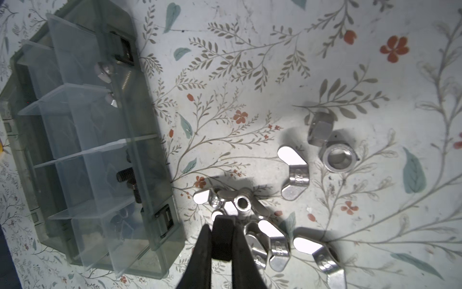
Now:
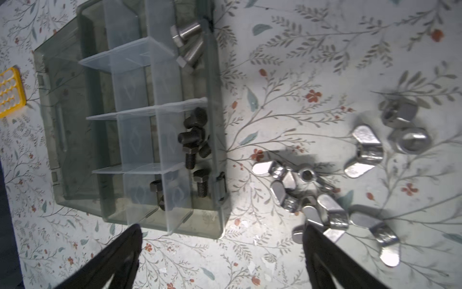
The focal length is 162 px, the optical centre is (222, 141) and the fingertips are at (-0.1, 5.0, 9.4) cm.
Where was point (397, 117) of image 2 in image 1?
[314, 137]
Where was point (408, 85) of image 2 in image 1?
[330, 95]
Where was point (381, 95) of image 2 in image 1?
[305, 108]
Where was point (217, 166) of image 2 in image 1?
[149, 205]
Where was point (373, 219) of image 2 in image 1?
[316, 244]
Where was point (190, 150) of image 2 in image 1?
[133, 186]
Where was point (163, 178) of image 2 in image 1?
[102, 222]
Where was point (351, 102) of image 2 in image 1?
[277, 120]
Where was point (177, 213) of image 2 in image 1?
[127, 252]
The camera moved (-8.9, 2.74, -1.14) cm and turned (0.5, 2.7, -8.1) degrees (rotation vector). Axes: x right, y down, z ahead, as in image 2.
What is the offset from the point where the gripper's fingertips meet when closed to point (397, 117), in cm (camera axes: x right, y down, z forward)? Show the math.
In image 1: (314, 137)
Lens distortion: small
With the camera's turn undone = (314, 137) rotated by (-0.5, -2.7, 8.1) degrees = (304, 151)
Shift in x = 304 - 397 = -93 px
Pixels from centre = 304 - 222 = 82 px
Depth = (focal length × move right - pixels from centre × move ahead) / shift = (162 × (-8.9) - 82 × (-1.14)) / (-93) = (-1441.8 - (-93.48)) / (-93) = -1348.32 / (-93) = 14.5 cm
Right of the camera ≈ 15.7 cm
Down from the camera ≈ -1.9 cm
Offset = (right, down, depth) - fingertips = (15.7, -1.9, 14.5) - (-0.1, 5.0, 9.4) = (15.8, -6.9, 5.1) cm
Between the fingers? no
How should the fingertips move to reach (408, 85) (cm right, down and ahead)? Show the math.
In image 1: (330, 95)
Lens distortion: small
With the camera's turn undone = (330, 95) rotated by (-0.5, -2.7, 8.1) degrees = (324, 113)
Shift in x = 324 - 408 = -84 px
Pixels from centre = 324 - 222 = 102 px
Depth = (focal length × move right - pixels from centre × move ahead) / shift = (162 × (-8.9) - 102 × (-1.14)) / (-84) = (-1441.8 - (-116.28)) / (-84) = -1325.52 / (-84) = 15.8 cm
Right of the camera ≈ 18.2 cm
Down from the camera ≈ -5.1 cm
Offset = (right, down, depth) - fingertips = (18.2, -5.1, 15.8) - (-0.1, 5.0, 9.4) = (18.3, -10.1, 6.4) cm
Between the fingers? no
